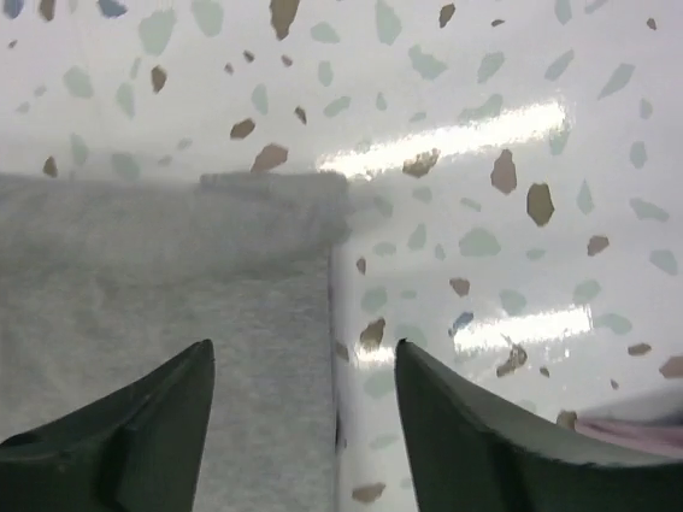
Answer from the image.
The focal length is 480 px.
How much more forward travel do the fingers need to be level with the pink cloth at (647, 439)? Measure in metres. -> 0.015 metres.
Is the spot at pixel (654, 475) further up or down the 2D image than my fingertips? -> Down.
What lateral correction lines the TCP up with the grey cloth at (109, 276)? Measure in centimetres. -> Left 11.4 centimetres.
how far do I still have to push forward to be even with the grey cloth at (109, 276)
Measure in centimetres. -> 10.2 centimetres.
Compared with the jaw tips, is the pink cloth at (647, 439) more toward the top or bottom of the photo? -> Bottom.
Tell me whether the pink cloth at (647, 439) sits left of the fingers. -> No.
